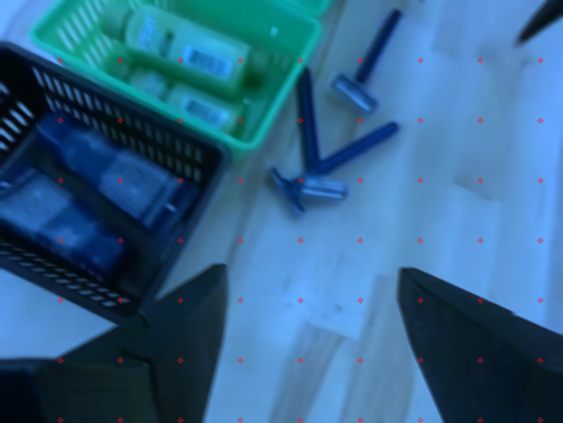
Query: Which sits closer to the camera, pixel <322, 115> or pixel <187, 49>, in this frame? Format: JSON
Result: {"result": "pixel <187, 49>"}
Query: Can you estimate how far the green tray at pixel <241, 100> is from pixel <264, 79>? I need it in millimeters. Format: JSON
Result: {"result_mm": 30}
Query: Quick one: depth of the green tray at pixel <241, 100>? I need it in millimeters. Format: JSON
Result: {"result_mm": 274}
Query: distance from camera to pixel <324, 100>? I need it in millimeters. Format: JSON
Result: {"result_mm": 306}
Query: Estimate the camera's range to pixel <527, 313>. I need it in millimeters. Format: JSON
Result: {"result_mm": 280}
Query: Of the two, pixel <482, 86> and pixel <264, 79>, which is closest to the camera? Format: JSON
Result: {"result": "pixel <264, 79>"}
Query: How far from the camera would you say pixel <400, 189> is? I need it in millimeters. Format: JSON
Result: {"result_mm": 294}
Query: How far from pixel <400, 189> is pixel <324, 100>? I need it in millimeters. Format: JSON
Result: {"result_mm": 93}
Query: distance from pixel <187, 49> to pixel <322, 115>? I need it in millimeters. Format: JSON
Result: {"result_mm": 114}
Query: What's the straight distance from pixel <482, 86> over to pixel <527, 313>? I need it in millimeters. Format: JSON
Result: {"result_mm": 197}
